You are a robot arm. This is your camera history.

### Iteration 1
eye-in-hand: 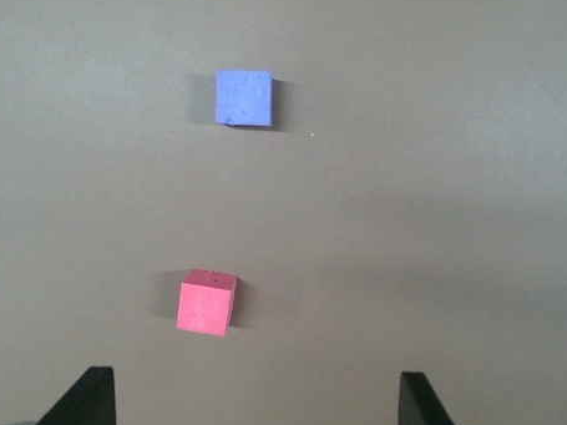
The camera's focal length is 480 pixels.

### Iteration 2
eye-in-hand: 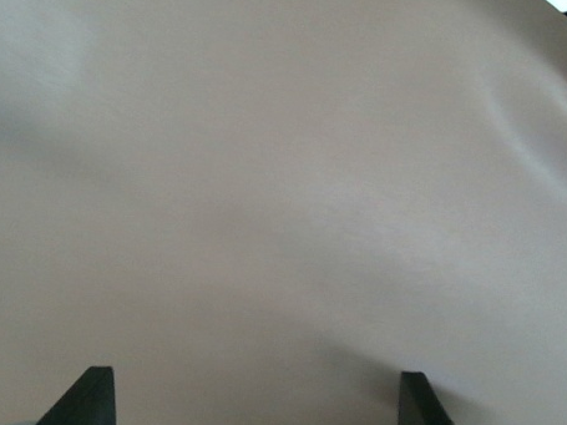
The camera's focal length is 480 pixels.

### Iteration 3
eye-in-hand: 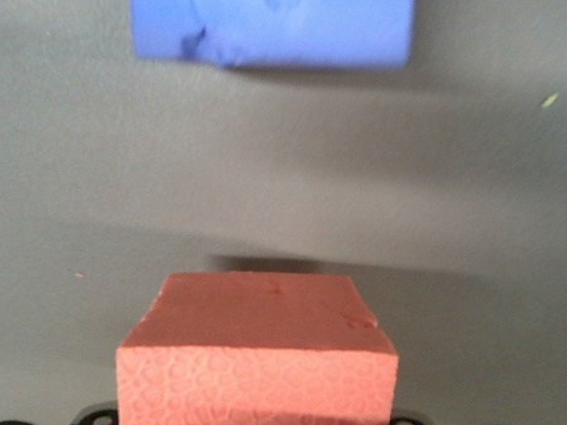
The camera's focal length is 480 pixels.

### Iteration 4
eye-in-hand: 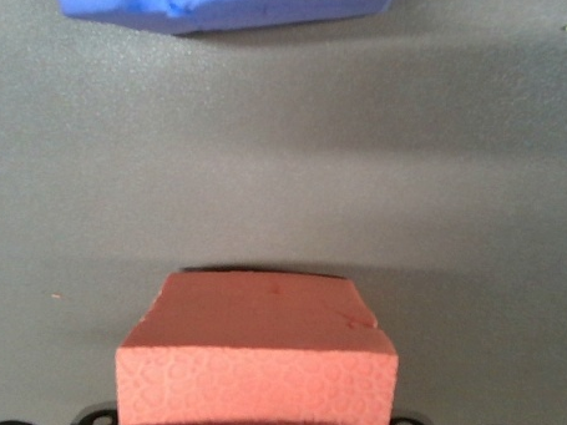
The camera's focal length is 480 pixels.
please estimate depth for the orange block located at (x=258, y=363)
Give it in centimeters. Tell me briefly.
10.2 centimeters or so.
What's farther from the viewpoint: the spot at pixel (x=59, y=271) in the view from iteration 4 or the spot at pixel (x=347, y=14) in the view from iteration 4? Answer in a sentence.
It would be the spot at pixel (x=59, y=271) in the view from iteration 4.
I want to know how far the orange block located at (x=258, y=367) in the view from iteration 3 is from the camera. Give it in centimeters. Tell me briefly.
Roughly 10.3 centimeters from the viewpoint.
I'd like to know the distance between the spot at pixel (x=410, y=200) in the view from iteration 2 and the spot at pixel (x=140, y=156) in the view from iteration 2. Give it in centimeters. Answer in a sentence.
It's about 23.7 centimeters.
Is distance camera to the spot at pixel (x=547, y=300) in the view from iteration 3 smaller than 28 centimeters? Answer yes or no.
yes
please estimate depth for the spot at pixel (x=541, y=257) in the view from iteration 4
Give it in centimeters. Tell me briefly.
About 14.9 centimeters.
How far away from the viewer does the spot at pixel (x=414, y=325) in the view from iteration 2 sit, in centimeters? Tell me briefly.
45.5 centimeters or so.
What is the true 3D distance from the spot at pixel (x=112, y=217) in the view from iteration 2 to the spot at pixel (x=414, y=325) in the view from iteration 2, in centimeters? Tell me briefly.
~28.9 centimeters
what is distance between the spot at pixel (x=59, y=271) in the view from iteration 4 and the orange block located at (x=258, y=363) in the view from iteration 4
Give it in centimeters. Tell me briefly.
About 9.9 centimeters.
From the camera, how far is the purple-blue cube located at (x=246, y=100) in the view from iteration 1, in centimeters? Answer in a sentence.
That's 54.3 centimeters.
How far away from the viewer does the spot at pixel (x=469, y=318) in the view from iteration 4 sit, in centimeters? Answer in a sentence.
It's about 15.8 centimeters away.
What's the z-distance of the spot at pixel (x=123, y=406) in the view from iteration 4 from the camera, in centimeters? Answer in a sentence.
I'd estimate 10.3 centimeters.
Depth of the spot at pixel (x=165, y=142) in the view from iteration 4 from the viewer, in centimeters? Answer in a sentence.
I'd say 15.1 centimeters.
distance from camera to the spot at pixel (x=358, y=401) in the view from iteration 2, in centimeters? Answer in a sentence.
It's roughly 45.5 centimeters from the lens.
